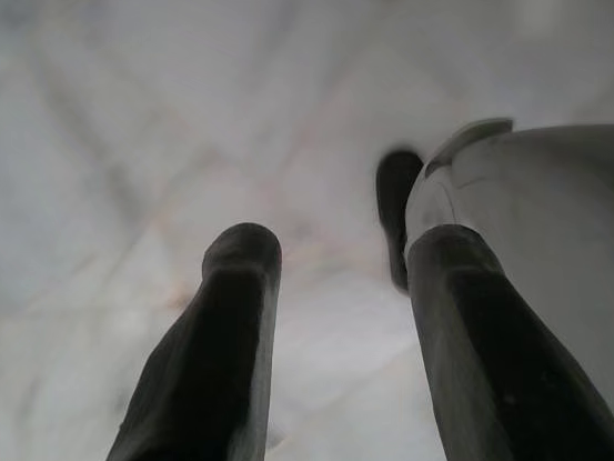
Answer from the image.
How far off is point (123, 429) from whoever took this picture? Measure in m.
0.064 meters

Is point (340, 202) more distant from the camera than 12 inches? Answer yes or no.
Yes

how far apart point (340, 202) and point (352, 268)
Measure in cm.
9.0 centimeters

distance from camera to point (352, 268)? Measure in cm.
61.0 centimeters

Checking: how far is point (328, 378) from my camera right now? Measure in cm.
64.5 centimeters

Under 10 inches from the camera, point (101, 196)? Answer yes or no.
No

